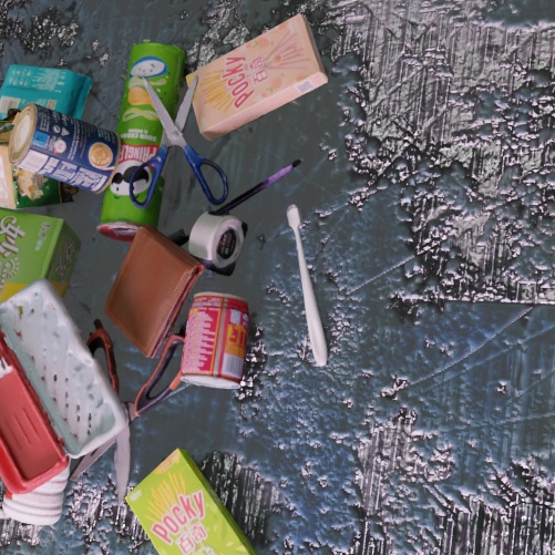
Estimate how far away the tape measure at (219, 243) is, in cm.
111.6
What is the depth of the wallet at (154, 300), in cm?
112.7
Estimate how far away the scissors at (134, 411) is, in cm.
115.4
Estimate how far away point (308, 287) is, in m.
1.067
